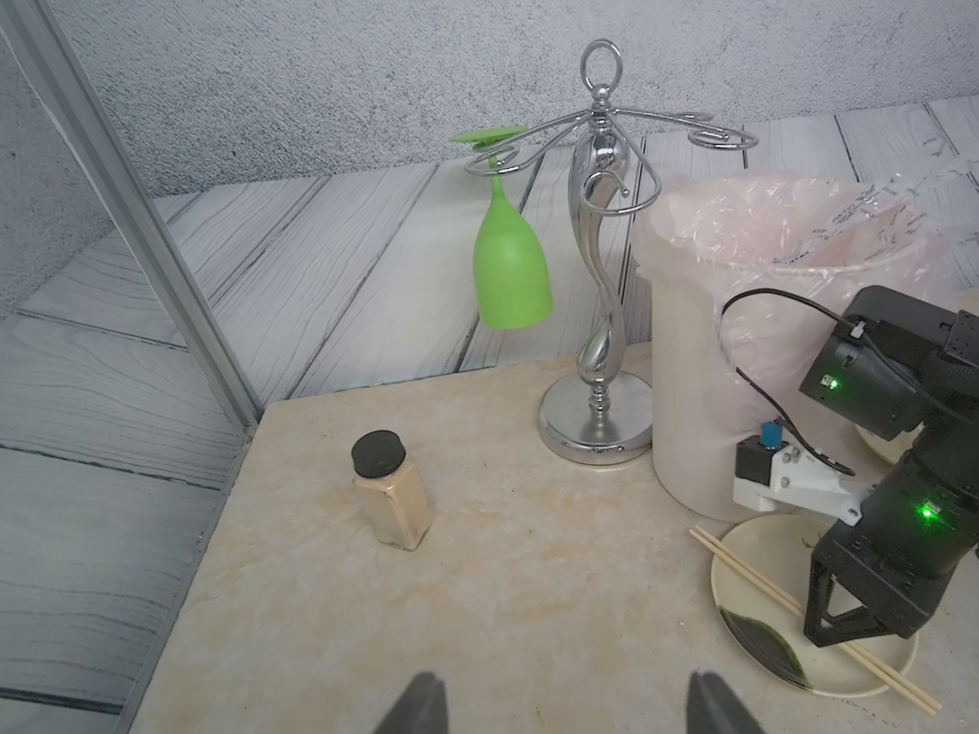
> How far from the tips of my gripper is the bag-lined bin @ (x=694, y=402)?
A. 0.492 meters B. 0.327 meters C. 0.144 meters D. 0.217 meters
B.
